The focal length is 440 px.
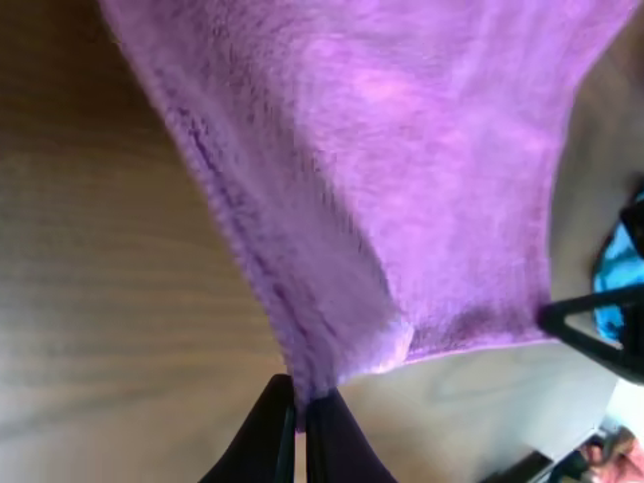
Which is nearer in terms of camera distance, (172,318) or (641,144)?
(172,318)

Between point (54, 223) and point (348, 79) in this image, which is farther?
point (348, 79)

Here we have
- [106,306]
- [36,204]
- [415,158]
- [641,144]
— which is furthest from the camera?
[641,144]

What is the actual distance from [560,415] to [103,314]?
25.82 inches

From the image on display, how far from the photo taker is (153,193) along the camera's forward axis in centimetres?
14.0

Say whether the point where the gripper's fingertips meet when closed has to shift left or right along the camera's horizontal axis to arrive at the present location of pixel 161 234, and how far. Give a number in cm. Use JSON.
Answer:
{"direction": "left", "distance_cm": 4.8}

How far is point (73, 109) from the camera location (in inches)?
4.61

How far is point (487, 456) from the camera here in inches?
18.01

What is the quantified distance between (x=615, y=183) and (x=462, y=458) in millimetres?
320

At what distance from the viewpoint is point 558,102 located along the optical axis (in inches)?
12.17

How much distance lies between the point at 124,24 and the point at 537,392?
0.542 m

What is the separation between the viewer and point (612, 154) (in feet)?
1.429

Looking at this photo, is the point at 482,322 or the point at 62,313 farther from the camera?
the point at 482,322

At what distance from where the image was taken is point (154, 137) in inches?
5.32

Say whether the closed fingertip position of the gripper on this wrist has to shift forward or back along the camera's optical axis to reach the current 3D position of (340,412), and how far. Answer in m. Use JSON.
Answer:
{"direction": "back", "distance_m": 0.021}

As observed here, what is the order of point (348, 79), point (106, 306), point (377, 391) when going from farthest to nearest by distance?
point (377, 391), point (348, 79), point (106, 306)

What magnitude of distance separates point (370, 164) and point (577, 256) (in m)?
0.361

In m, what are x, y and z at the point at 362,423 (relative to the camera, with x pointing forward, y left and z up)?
(0.272, -0.025, -0.113)

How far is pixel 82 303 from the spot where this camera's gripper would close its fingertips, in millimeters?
82

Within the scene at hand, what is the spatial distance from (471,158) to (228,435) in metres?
0.189

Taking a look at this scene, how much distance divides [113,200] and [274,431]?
0.317 feet

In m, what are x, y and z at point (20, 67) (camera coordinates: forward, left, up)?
(0.107, 0.077, 0.045)

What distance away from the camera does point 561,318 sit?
28.4 centimetres

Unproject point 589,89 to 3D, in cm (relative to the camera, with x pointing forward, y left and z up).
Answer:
(35.2, -21.0, 12.0)

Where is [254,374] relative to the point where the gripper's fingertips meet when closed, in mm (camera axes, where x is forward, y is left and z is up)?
(101, 25, -27)

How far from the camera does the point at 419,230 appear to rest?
226 millimetres

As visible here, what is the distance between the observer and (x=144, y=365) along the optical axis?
0.513ft
